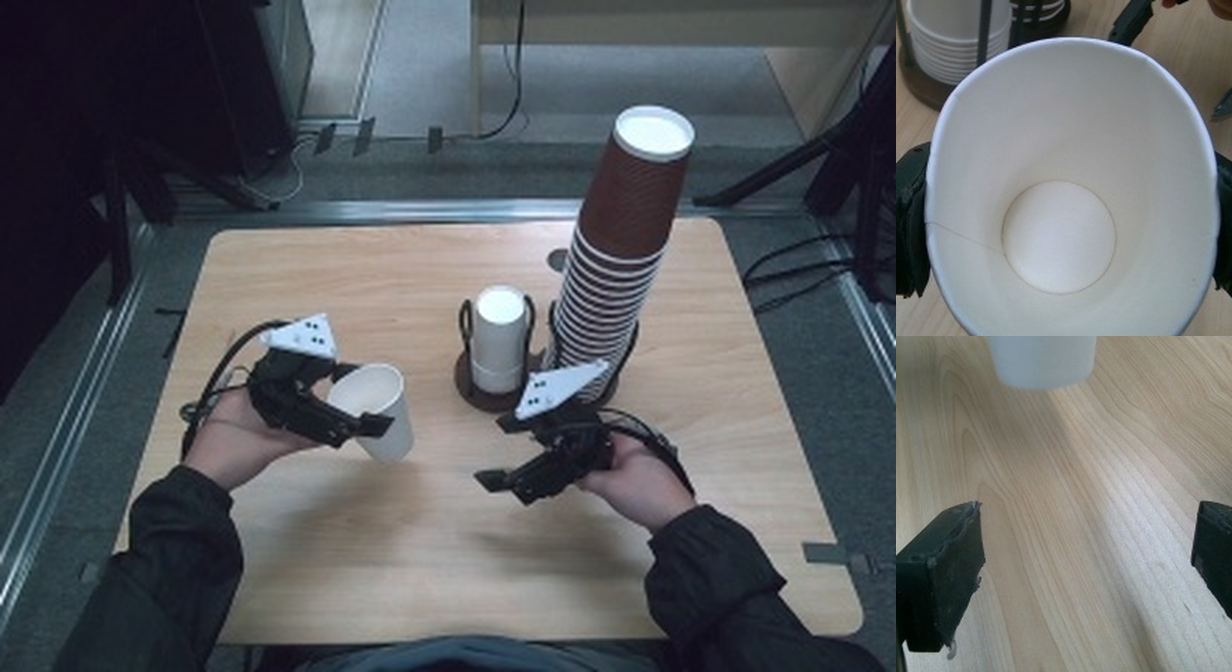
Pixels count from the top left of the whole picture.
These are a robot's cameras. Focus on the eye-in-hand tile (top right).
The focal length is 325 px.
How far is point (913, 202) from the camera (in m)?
0.075
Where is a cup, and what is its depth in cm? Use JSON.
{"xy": [1074, 202], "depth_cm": 13.2}
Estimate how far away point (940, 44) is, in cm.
22.3
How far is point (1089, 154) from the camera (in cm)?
11.7
